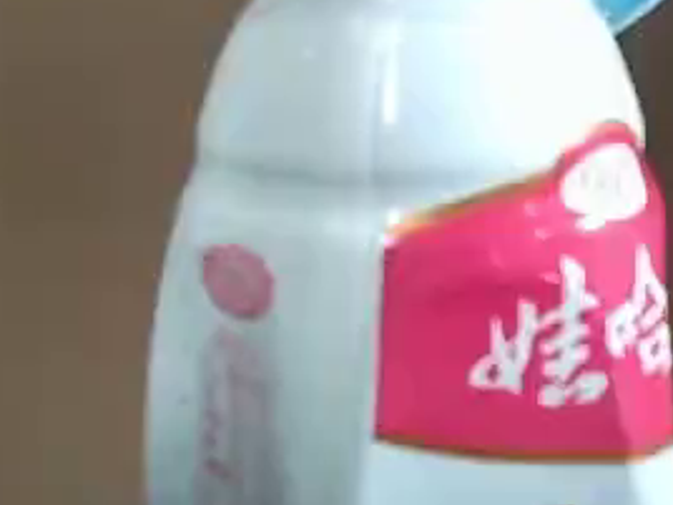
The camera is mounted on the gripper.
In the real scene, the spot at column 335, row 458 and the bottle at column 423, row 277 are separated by two centimetres, point to point.
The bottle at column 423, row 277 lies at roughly eight centimetres from the camera.
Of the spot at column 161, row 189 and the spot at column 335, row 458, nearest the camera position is the spot at column 335, row 458.
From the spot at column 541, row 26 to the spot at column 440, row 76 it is one centimetre.
